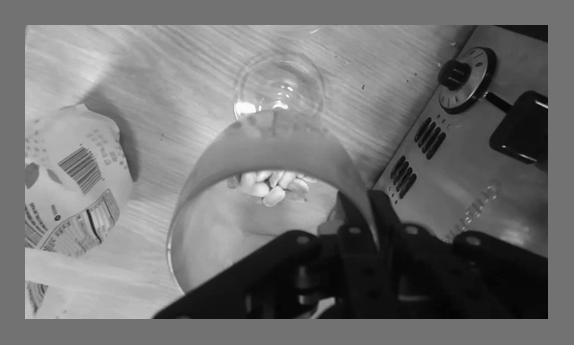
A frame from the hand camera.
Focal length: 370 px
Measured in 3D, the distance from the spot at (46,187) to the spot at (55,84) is 4.2 inches.
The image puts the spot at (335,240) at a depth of 5.1 inches.
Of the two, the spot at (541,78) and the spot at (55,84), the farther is the spot at (55,84).
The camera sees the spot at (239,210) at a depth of 7.5 inches.
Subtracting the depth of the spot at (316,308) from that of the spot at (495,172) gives 3.4 inches.
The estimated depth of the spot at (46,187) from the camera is 10.6 inches.
